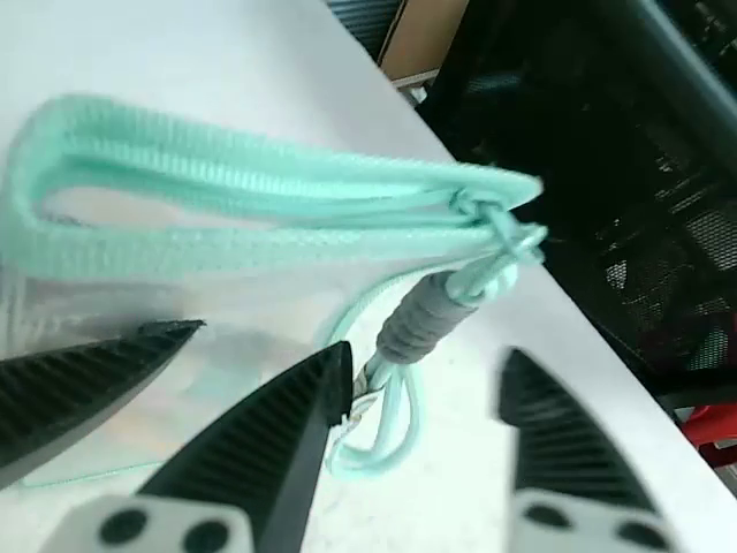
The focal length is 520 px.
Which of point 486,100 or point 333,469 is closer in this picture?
point 333,469

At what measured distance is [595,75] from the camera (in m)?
0.385

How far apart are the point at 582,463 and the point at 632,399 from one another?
37.4 centimetres

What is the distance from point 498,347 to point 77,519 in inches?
13.33

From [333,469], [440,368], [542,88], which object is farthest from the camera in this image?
[542,88]

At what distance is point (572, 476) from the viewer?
0.302 feet

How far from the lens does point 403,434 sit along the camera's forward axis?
12.35 inches

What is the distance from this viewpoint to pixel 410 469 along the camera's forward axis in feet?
1.006

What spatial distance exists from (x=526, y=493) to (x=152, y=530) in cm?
5.8

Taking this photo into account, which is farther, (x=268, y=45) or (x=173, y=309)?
(x=268, y=45)

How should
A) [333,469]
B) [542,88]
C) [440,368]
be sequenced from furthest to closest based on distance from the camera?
[542,88] > [440,368] > [333,469]

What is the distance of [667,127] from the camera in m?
0.351

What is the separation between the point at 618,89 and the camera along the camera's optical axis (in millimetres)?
372

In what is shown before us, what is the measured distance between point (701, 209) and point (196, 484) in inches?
15.44

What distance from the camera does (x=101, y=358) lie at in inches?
6.51

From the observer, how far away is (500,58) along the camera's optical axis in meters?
0.483

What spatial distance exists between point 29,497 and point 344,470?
0.147 metres

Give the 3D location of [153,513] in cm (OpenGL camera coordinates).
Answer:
(-3.2, -3.3, -7.4)

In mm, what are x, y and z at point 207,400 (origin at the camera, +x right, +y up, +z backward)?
(-91, -66, -277)

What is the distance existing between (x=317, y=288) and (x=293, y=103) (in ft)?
0.533

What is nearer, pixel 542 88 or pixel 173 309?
pixel 173 309

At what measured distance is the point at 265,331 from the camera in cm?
30.8

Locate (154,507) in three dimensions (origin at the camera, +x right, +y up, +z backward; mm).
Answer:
(-32, -33, -75)
